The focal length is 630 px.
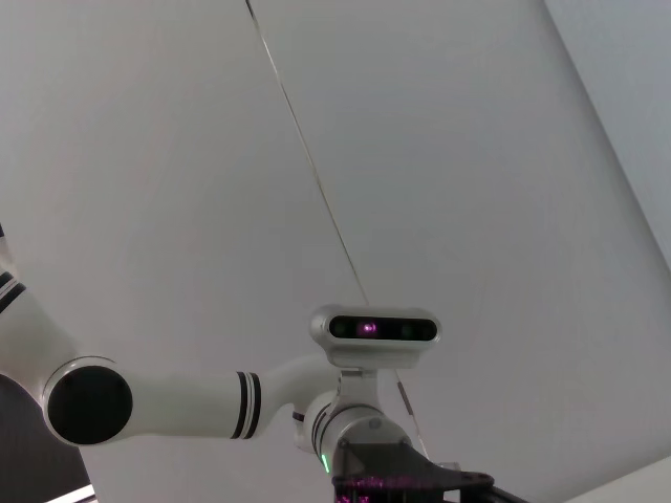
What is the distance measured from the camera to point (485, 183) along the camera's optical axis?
857mm

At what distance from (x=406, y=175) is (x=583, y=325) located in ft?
1.002

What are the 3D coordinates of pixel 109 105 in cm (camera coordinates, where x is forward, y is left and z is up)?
(83.1, 30.3, 19.2)

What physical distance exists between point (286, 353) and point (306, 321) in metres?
0.048

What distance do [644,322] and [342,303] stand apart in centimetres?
40.0

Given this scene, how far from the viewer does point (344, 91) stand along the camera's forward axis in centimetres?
85.8

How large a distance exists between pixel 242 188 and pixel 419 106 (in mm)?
264

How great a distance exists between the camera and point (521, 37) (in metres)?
0.884

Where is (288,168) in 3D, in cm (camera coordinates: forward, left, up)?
(84.0, 7.1, 11.3)

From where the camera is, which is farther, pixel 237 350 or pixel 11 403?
pixel 11 403

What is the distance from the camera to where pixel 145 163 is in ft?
2.707

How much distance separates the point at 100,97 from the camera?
32.75 inches

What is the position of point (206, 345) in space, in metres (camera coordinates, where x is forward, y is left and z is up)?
(0.803, 0.172, -0.116)

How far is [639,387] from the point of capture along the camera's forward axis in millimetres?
834

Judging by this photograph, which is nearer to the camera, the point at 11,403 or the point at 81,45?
the point at 81,45

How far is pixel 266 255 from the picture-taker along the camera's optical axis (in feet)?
2.698

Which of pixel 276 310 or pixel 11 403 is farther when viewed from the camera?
pixel 11 403

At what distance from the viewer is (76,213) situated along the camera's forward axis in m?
0.810

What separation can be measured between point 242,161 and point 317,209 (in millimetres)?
116

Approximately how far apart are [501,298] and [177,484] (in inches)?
18.25

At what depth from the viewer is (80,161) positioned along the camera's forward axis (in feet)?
2.688
